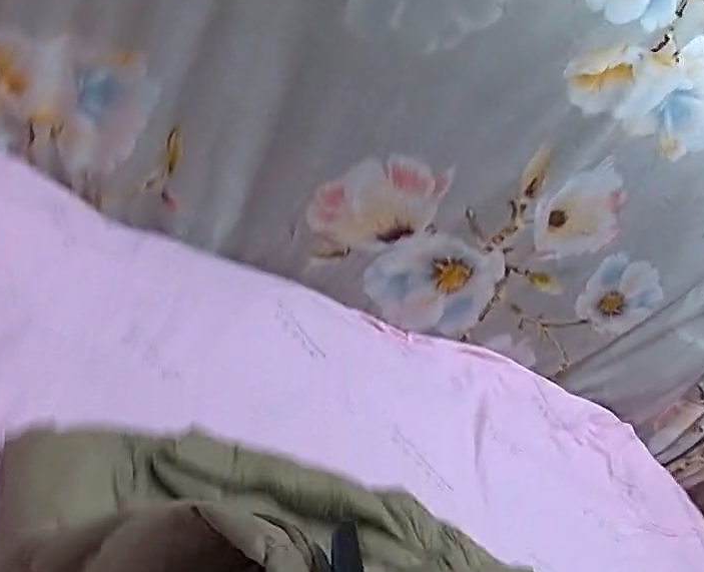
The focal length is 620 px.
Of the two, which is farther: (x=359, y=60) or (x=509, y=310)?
(x=509, y=310)

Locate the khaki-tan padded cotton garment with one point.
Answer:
(130, 533)

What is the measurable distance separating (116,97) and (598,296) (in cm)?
82.8

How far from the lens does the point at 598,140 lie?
0.872 metres

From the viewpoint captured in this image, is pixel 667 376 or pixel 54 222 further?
pixel 667 376

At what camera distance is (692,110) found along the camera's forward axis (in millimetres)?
858

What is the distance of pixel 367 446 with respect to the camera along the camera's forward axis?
705 mm

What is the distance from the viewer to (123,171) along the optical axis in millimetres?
825

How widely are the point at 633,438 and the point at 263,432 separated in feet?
2.701

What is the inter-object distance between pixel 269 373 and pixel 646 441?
86.4cm

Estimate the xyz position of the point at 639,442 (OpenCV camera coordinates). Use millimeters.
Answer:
(581, 292, 1113)

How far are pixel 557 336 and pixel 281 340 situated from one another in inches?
20.80

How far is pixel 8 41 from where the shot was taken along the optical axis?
69.7 cm

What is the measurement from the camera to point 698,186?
3.037 feet

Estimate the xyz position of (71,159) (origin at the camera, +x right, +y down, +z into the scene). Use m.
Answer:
(-0.392, -0.191, 0.805)

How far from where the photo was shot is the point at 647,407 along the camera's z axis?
112.6 centimetres

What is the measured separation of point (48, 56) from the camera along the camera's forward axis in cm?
71.9

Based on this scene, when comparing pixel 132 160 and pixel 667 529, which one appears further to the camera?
pixel 667 529
